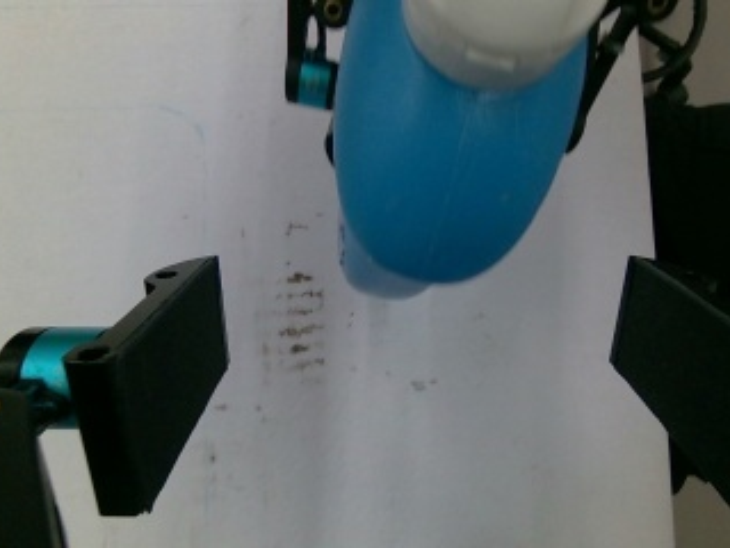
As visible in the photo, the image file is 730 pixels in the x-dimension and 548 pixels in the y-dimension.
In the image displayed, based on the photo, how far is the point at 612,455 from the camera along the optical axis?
0.31 metres

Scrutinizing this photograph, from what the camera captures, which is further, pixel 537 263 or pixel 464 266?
pixel 537 263

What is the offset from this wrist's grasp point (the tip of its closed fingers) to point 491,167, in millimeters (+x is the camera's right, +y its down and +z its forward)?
(12, -28, -18)

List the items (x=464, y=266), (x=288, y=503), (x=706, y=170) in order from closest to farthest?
(x=464, y=266)
(x=288, y=503)
(x=706, y=170)

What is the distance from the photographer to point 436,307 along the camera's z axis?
319 millimetres

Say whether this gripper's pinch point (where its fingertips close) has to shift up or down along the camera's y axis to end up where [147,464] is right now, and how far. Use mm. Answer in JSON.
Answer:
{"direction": "down", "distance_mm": 21}

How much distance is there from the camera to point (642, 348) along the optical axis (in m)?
0.10

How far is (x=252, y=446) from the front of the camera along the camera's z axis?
0.31 metres

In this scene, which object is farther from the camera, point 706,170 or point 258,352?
point 706,170

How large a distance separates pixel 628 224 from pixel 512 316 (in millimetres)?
100

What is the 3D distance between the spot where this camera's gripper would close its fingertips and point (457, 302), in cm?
21.2

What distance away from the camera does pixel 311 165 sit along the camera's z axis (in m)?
0.33

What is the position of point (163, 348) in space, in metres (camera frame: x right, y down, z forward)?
(-0.033, 0.012, 0.081)

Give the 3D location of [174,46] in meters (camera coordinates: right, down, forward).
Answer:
(-0.128, -0.153, 0.335)

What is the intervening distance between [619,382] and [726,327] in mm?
274

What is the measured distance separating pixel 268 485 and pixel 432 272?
25.0 cm

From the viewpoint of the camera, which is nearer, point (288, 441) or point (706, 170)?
point (288, 441)

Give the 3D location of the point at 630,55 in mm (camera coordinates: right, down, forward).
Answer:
(183, -150, 334)

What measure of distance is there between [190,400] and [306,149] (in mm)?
261

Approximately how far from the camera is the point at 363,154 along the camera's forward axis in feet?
0.33

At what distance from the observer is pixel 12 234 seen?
0.32 meters

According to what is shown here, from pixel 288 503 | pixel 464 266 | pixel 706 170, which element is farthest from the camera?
pixel 706 170

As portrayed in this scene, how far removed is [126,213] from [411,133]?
11.17 inches

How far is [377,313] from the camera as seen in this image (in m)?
0.32

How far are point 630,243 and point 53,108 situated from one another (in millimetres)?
394

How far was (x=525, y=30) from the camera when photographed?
74 mm

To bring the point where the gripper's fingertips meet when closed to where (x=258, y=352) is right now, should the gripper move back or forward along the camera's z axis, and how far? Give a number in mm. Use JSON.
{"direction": "forward", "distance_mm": 203}
